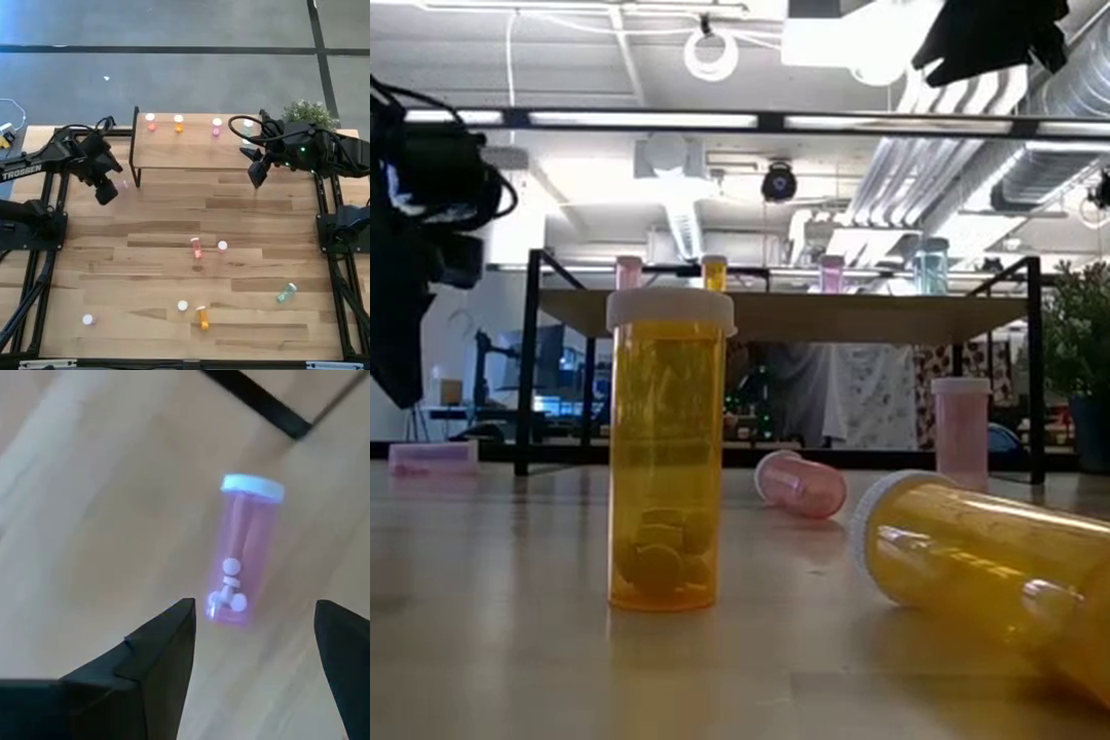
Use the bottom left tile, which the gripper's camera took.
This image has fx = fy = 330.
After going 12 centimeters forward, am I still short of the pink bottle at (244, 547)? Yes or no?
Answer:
No
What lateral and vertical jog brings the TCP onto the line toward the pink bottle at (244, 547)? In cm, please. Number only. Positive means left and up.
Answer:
[+0.4, +0.2]
